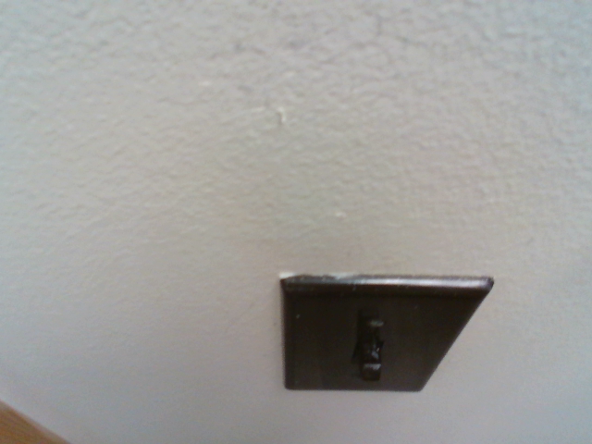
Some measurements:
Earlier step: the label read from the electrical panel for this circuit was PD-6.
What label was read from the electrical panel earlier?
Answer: PD-6
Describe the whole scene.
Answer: A pale, textured wall takes up most of the view, with a few small marks on it. A dark switch plate with a dark toggle is mounted on the wall toward the lower right. A bit of something orange-brown shows in the bottom left corner, and the image is slightly blurry.
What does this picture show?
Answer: It shows a dark brown switch plate with a toggle switch on a pale textured wall.
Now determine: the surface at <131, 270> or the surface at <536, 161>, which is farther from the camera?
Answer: The surface at <131, 270>.
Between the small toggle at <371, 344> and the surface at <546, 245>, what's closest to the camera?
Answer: The surface at <546, 245>.
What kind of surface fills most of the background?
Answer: It is a light, off-white wall with a bumpy texture.
